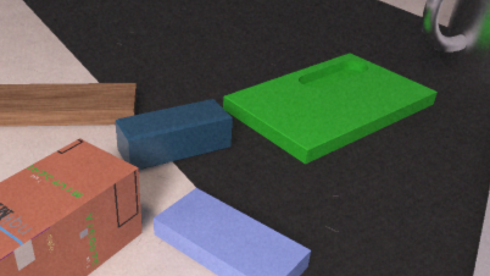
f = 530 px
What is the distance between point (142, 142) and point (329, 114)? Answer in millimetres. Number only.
112
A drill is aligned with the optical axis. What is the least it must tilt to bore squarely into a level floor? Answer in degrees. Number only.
57
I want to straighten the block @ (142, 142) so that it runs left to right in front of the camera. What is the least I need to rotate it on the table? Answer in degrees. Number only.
29
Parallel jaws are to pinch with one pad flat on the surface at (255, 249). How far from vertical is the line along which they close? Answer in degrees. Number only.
0
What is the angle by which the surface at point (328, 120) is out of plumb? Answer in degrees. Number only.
90
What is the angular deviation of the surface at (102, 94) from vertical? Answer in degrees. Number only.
90
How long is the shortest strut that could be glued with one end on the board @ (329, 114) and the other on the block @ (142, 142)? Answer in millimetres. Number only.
19
